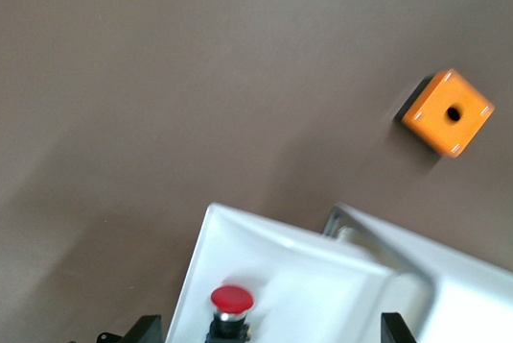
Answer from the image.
Does the orange box near <445, 110> appear somewhere other than left of the photo's centre? Answer: Yes
Suppose a hand presses on the camera-view right side of the red cap near <232, 299> and shoves it sideways; will the red cap near <232, 299> go toward the gripper or away from the gripper? Answer: Away from the gripper
